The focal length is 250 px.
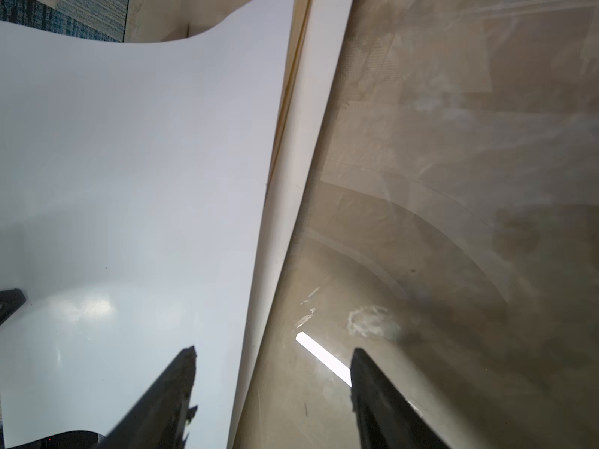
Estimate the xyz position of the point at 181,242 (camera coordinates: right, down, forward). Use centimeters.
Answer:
(-8.9, 1.2, 18.1)

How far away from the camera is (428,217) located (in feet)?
0.341

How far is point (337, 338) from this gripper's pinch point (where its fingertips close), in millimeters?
44

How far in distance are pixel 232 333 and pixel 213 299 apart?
0.024 metres

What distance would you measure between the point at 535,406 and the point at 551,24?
108mm

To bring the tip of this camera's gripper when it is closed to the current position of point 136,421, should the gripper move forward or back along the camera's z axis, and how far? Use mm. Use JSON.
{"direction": "back", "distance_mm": 36}

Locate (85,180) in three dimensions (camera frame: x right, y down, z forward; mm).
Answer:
(-193, -37, 206)

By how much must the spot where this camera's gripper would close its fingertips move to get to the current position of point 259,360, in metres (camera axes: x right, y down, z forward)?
(-0.015, 0.032, 0.066)

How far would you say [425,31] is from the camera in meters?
0.107

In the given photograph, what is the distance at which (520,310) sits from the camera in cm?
8.7

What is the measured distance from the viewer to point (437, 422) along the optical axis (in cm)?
10.0

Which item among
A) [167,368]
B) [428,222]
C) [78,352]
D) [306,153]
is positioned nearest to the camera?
[167,368]

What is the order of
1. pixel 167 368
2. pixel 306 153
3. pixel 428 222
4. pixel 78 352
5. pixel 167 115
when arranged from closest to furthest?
1. pixel 167 368
2. pixel 428 222
3. pixel 306 153
4. pixel 167 115
5. pixel 78 352

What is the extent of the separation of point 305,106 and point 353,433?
0.499 feet

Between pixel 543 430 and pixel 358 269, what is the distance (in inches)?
2.72

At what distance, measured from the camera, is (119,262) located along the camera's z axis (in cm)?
21.1

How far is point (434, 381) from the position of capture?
3.95 inches

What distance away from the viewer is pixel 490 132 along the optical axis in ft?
0.305

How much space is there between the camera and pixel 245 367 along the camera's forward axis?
0.163 metres

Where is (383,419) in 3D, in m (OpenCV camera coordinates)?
(0.022, 0.049, 0.071)

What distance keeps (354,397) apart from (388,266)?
49mm

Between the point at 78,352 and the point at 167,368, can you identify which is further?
the point at 78,352

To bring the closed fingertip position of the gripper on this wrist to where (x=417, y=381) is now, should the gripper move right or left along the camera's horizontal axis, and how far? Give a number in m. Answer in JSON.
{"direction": "right", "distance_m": 0.057}

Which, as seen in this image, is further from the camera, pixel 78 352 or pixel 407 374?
pixel 78 352

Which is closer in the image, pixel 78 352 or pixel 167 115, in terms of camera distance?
pixel 167 115

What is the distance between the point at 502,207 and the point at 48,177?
313 mm

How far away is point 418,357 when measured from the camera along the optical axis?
10.4 cm
